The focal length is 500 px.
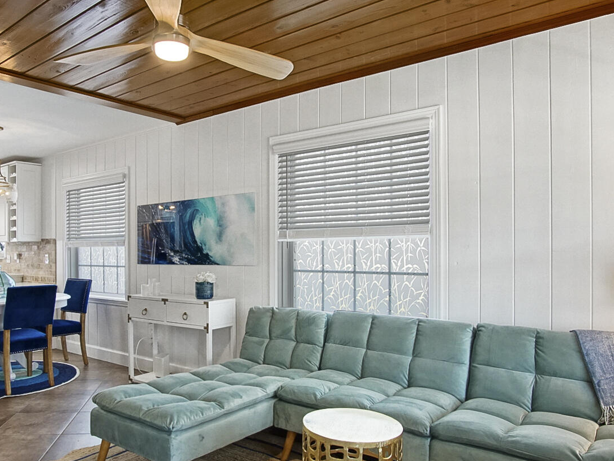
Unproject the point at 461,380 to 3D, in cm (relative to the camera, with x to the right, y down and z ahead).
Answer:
(85, 84, 290)

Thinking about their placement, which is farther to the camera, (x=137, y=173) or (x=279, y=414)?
(x=137, y=173)

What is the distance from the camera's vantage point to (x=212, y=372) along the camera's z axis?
322cm

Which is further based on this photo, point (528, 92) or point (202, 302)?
point (202, 302)

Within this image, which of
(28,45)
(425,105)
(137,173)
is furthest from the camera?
(137,173)

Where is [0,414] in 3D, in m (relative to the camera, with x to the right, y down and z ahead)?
(-2.35, 1.42, 3.57)

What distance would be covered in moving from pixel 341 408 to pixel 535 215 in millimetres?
1573

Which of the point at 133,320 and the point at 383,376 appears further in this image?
the point at 133,320

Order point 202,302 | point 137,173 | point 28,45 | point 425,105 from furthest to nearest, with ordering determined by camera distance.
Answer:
point 137,173, point 202,302, point 425,105, point 28,45

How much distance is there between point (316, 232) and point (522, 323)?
1499 millimetres

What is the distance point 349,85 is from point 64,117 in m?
2.70

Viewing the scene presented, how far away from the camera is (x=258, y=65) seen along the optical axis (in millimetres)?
2461

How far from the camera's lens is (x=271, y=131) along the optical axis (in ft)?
13.6

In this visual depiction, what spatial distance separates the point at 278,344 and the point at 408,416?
1.29 metres

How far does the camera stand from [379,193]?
3565 mm

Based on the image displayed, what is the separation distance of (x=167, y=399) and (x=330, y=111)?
2.33 metres

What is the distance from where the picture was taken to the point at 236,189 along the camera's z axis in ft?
14.2

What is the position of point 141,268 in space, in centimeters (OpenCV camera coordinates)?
(-174, 39, 511)

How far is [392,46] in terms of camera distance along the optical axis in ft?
10.5

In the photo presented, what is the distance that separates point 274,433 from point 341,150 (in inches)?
81.0

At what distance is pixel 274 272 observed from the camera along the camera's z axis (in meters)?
4.06

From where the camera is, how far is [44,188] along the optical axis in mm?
6283

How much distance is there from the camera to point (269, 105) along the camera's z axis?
416 centimetres
